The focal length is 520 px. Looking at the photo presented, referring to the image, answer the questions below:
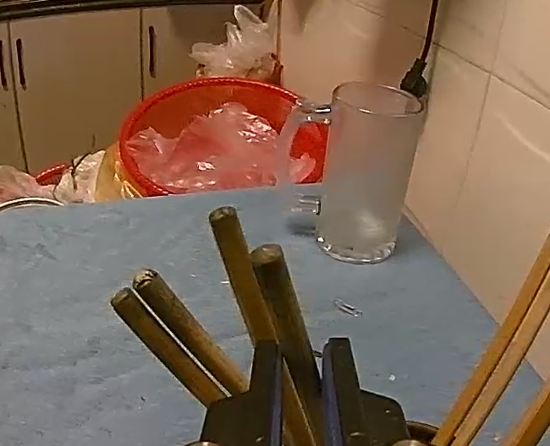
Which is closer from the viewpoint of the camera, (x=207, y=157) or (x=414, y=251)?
(x=414, y=251)

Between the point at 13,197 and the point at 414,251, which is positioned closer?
the point at 414,251

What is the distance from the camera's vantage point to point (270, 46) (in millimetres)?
1179

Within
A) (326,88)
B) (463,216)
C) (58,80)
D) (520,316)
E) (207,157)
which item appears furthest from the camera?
(58,80)

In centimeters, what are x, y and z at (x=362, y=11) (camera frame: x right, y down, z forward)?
(14.7, -36.1, 82.4)

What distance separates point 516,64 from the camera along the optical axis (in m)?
0.501

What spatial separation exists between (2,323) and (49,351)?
54 mm

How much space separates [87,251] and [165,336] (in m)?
0.353

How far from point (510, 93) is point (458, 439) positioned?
1.432 ft

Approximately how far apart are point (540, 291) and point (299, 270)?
0.925ft

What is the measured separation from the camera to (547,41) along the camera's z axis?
450 mm

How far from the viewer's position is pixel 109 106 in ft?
4.570

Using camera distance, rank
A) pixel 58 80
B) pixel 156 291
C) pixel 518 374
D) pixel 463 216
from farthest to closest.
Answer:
pixel 58 80
pixel 463 216
pixel 518 374
pixel 156 291

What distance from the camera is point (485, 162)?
57.7 cm

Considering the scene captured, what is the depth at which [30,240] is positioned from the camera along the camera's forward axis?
463 mm

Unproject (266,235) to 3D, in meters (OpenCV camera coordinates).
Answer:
(-0.009, 0.012, 0.505)

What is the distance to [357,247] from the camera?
1.570 feet

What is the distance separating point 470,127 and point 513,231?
0.142 meters

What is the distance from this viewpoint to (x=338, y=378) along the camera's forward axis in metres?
0.103

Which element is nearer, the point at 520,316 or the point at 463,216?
the point at 520,316

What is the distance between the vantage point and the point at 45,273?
0.425 m

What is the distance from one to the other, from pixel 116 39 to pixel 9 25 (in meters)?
0.301

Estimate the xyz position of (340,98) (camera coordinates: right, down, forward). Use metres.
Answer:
(0.057, -0.109, 0.441)
